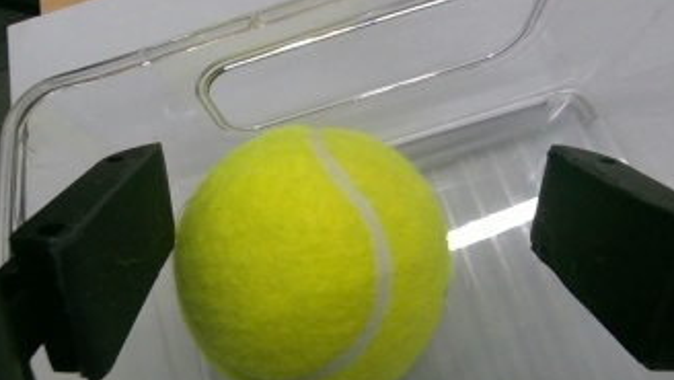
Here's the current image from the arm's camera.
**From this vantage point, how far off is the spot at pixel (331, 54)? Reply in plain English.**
Its depth is about 18 centimeters.

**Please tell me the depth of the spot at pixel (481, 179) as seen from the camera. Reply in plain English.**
Depth: 15 centimeters.

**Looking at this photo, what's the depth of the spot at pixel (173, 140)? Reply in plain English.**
About 17 centimeters from the camera.

